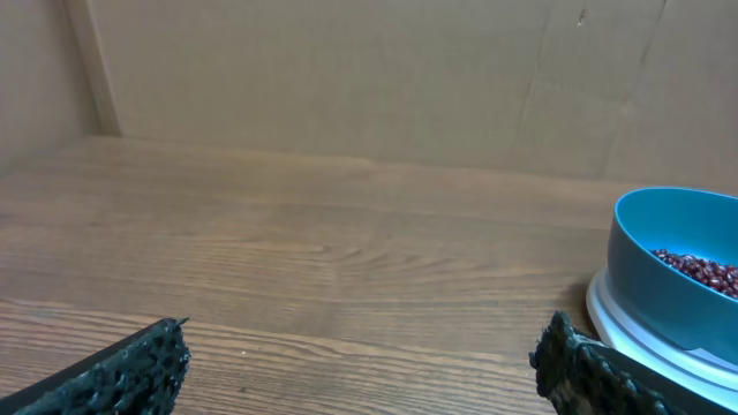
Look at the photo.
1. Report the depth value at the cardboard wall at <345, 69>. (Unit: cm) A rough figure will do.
55 cm, roughly.
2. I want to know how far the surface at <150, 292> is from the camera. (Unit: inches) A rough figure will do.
Its depth is about 13 in.
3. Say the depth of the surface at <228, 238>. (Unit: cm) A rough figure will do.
Depth: 40 cm.
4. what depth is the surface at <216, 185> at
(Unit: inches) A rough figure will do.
It's 20 in away.
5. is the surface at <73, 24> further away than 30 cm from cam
Yes.
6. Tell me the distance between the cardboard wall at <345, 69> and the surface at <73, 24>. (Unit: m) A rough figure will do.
0.42 m
